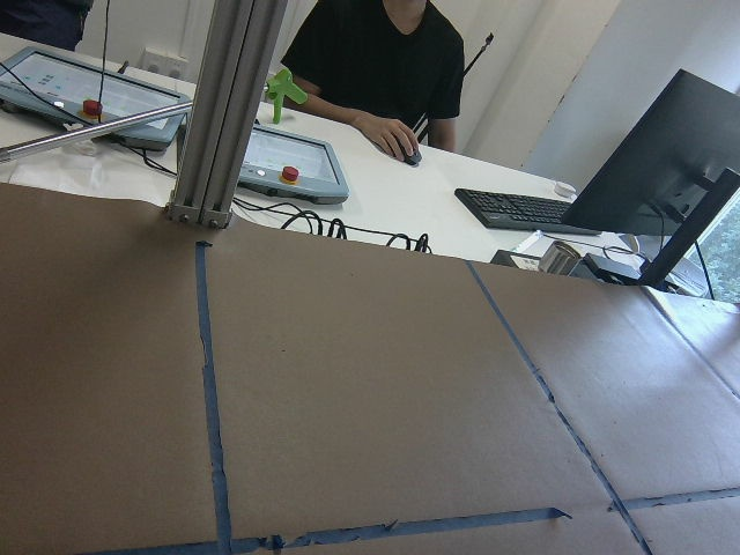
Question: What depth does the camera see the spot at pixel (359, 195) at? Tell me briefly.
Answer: Around 1086 millimetres.

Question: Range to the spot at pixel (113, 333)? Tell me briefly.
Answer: Approximately 465 millimetres.

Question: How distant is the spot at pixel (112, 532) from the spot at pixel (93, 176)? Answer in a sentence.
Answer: The distance is about 588 millimetres.

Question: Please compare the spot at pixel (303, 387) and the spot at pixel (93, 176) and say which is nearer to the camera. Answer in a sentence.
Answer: It looks like the spot at pixel (303, 387) is nearer.

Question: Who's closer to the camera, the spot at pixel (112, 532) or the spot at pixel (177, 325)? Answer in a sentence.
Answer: The spot at pixel (112, 532) is the nearer one.

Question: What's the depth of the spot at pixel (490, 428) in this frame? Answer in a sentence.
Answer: It's roughly 555 millimetres from the lens.

